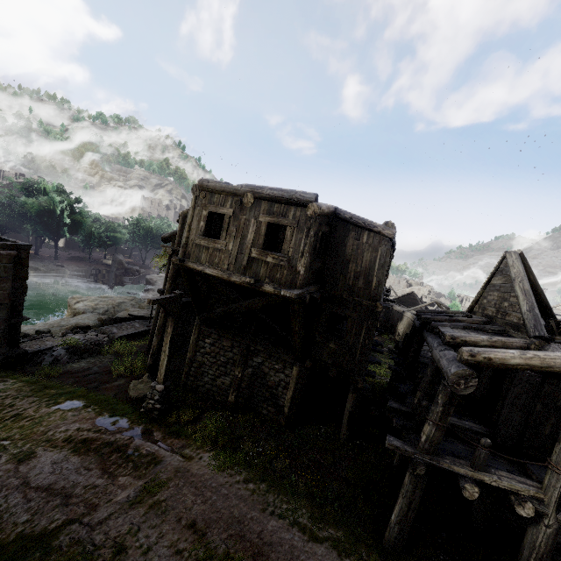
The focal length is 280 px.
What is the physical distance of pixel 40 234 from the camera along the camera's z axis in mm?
45062

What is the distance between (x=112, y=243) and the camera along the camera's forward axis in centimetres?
5975

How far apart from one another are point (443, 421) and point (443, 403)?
1.32ft

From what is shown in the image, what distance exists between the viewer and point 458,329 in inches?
416

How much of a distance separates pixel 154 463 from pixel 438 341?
9.60 metres

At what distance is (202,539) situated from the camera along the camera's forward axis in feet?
20.5

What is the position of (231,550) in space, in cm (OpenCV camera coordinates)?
(-106, 589, 611)

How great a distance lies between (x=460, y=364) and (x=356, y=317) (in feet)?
13.2

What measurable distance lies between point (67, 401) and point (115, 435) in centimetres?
301

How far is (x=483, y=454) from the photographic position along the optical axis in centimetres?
629

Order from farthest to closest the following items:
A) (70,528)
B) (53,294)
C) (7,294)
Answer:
1. (53,294)
2. (7,294)
3. (70,528)

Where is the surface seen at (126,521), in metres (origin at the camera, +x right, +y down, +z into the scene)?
(-3.47, 5.44, 6.32)

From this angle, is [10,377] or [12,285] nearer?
[10,377]

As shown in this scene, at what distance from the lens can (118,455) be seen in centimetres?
815

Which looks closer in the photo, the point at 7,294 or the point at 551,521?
the point at 551,521

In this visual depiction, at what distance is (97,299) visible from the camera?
28.2 metres

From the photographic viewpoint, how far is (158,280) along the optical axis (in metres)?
54.0

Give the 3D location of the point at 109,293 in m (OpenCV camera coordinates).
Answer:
(-27.07, 2.01, 44.31)

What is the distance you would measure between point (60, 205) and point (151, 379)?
4610 centimetres

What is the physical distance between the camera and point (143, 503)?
6828 mm

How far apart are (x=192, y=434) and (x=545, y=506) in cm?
936

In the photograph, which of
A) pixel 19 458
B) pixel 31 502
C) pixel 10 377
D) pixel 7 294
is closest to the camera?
pixel 31 502

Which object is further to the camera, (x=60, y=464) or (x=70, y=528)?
(x=60, y=464)
